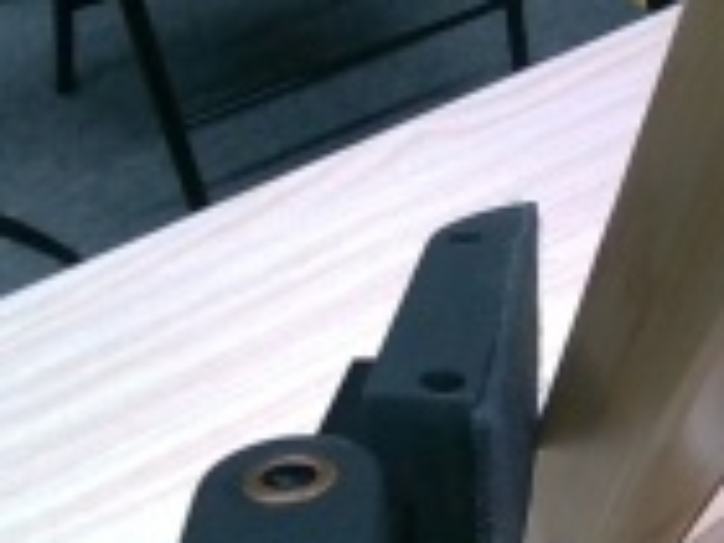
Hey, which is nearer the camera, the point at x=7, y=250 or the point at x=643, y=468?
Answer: the point at x=643, y=468
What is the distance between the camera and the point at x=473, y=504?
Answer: approximately 0.08 metres
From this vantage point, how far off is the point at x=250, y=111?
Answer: approximately 1.50 metres
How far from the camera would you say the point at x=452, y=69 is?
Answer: approximately 1.55 metres
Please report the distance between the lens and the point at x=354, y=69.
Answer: approximately 1.56 metres
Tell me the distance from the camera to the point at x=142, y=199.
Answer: approximately 1.40 metres
